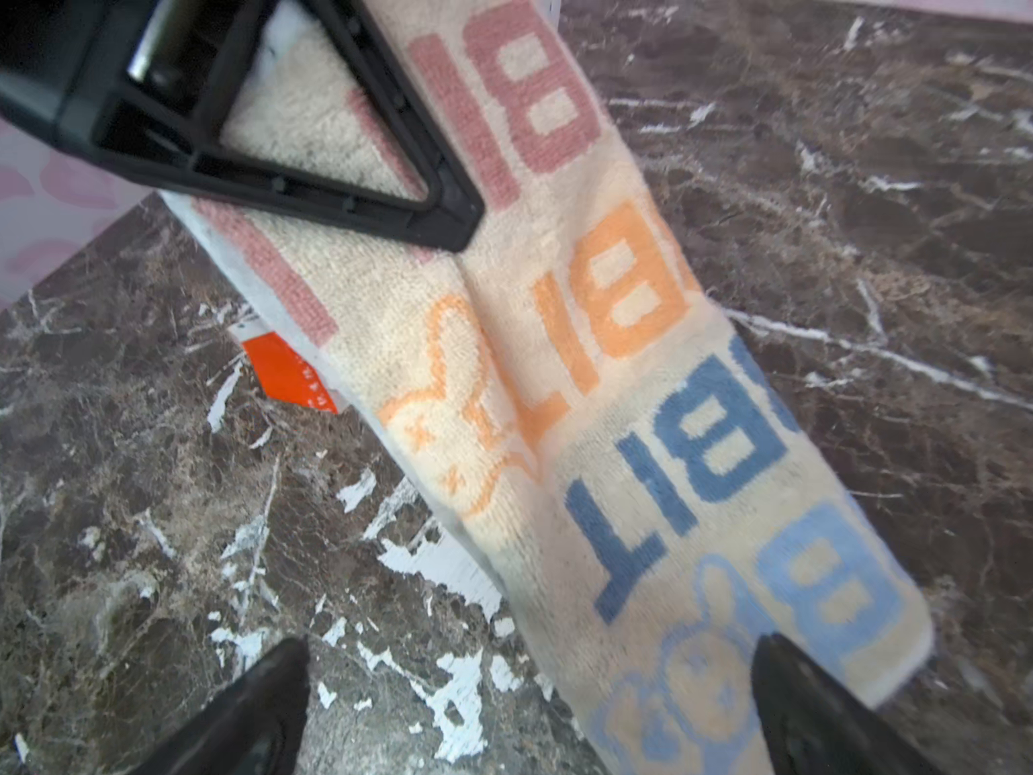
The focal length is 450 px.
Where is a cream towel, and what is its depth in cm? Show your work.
Location: (544, 367)
Opposite edges: (432, 508), (704, 296)
Size in the image = √((704 − 432)² + (508 − 296)²) = 345 px
Real size ≈ 11.5 cm
Depth = focal length × real size / size in the image = 450 × 11.5 / 345 = 15.0 cm
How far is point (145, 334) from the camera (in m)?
0.348
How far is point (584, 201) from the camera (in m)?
0.142
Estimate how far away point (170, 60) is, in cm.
8.6
